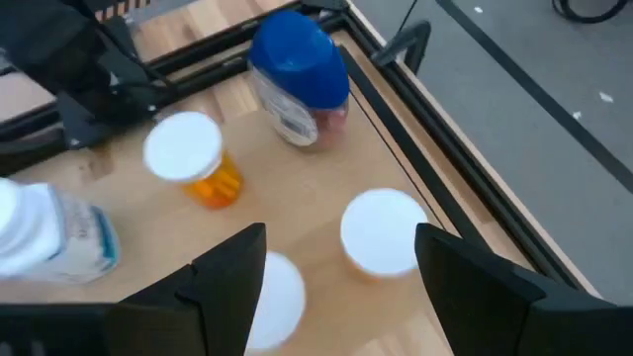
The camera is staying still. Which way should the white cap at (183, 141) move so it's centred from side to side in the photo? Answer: Right.
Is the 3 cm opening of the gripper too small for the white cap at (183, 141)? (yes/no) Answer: Yes.
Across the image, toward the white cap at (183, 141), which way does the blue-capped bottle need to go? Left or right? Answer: Left.
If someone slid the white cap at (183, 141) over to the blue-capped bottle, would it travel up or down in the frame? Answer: Up.
